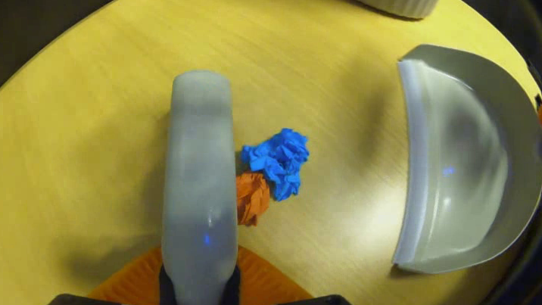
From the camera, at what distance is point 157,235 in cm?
14.6

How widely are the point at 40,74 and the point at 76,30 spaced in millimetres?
82

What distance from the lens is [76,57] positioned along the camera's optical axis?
180 millimetres

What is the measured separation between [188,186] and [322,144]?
110 mm

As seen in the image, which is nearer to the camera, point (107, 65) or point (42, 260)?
point (42, 260)

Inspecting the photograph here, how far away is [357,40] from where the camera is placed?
0.218m

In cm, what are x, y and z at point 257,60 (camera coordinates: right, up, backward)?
(-0.8, 8.8, -19.3)

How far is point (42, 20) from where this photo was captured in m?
0.154

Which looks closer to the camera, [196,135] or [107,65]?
[196,135]

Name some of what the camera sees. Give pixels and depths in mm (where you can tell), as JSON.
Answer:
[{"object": "grey dustpan", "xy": [462, 164]}, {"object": "grey broom", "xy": [200, 178], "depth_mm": 108}, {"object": "crumpled blue paper", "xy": [278, 161], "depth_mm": 160}, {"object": "orange paper", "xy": [250, 198], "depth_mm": 146}, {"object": "wooden desktop", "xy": [76, 149], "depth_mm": 153}]

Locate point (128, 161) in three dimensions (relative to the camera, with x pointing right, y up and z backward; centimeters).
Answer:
(-10.5, -0.9, -15.7)

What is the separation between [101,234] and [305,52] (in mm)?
243

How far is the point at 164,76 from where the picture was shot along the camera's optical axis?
0.599 ft

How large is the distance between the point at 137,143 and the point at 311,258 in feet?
0.532

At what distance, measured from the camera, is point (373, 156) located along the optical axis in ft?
0.605

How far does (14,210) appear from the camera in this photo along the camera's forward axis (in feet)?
0.406

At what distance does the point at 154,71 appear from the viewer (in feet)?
0.601
